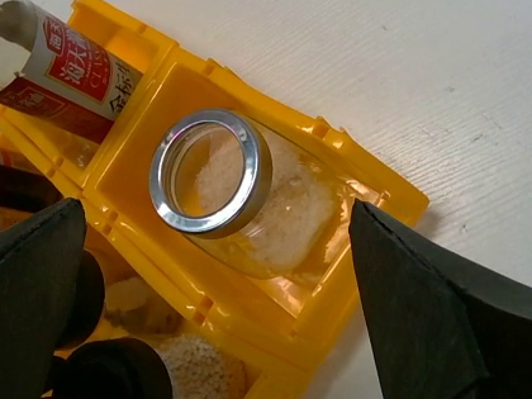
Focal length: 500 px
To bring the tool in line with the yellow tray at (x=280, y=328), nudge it right.
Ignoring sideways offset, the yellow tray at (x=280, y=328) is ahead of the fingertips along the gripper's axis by 2 centimeters.
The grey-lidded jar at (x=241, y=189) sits 9 centimeters from the gripper's fingertips.
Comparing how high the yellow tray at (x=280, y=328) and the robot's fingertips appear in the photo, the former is lower.
